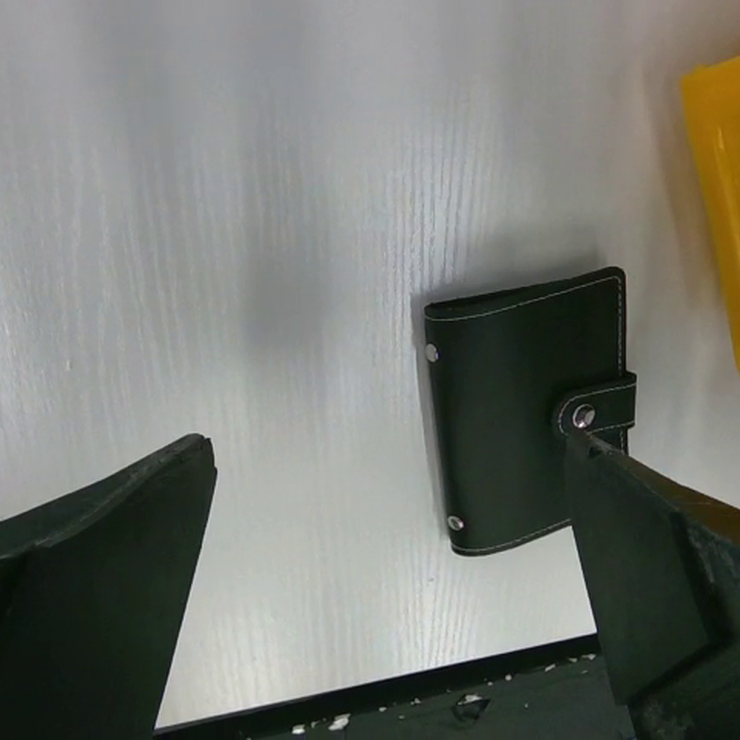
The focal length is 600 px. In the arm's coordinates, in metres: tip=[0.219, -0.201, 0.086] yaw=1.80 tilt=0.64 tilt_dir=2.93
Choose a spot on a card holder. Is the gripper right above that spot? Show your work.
Card holder: at (526, 361)
Spot straight below the gripper: (326, 367)
Gap right in the image ≈ 0.070 m
Gap up in the image ≈ 0.000 m
Image right, in the arm's axes = (cos(yaw), sin(yaw)) = (cos(1.80), sin(1.80)) = (-0.227, 0.974)
Image up, in the arm's axes = (-sin(yaw), cos(yaw)) = (-0.974, -0.227)
Move = gap right * image right + gap up * image up = 0.070 * (-0.227, 0.974) + 0.000 * (-0.974, -0.227) = (-0.016, 0.068) m
New position = tip + move = (0.219, -0.201) + (-0.016, 0.068) = (0.203, -0.133) m
Length of the move = sqrt((-0.016)^2 + 0.068^2) = 0.070 m
Lined up (within 0.02 m)? 0.070 >= 0.02, so no
